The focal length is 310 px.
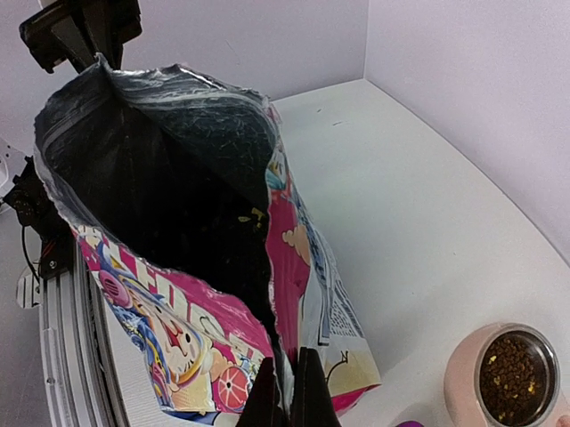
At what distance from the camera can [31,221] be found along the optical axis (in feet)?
1.279

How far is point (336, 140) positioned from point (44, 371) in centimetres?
64.8

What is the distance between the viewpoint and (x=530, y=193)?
17.02 inches

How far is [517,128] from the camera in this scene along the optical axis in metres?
0.415

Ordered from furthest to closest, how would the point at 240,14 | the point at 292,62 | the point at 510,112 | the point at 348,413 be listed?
the point at 292,62 → the point at 240,14 → the point at 510,112 → the point at 348,413

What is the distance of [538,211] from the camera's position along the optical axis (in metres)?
0.425

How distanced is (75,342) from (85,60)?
376 mm

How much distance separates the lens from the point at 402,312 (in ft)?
1.191

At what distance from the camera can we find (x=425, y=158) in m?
0.540

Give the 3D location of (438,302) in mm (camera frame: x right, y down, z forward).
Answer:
(217, 119, 366)

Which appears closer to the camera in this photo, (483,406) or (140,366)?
(483,406)

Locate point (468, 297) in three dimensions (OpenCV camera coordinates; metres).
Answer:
(0.267, 0.117, 0.363)

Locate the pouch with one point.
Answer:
(178, 329)

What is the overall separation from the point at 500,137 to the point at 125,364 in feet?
2.361

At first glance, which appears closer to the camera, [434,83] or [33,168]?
[33,168]

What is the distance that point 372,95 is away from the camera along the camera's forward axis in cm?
69.6

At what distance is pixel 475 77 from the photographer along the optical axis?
457 mm

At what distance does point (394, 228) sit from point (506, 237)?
8.14 inches
